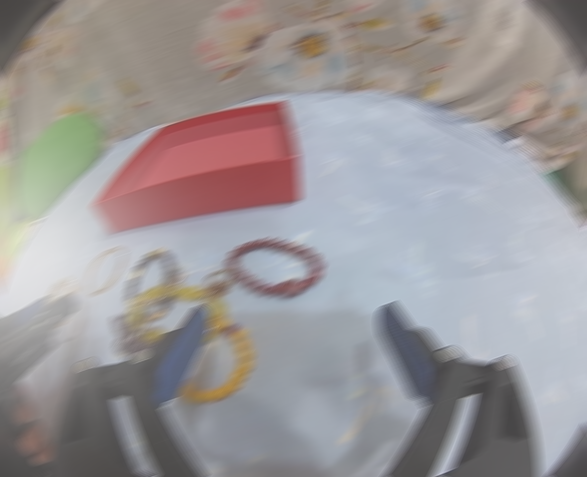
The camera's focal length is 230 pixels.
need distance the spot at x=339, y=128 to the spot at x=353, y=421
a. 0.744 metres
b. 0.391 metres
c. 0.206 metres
b
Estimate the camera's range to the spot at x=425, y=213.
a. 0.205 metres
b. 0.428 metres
a
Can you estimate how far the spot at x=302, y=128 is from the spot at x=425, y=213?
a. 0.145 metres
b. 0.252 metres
b
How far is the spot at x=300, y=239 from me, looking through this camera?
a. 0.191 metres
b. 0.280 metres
a
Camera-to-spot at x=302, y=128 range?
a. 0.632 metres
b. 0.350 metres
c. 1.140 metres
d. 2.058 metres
b
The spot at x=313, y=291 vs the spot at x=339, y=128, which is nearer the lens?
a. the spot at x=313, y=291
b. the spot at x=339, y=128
a
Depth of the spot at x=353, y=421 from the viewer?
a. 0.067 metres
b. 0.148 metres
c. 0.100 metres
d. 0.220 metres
c
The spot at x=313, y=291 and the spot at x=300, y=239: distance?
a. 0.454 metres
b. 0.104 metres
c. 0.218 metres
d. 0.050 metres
d
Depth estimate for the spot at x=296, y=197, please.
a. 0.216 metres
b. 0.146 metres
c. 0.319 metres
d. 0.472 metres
a
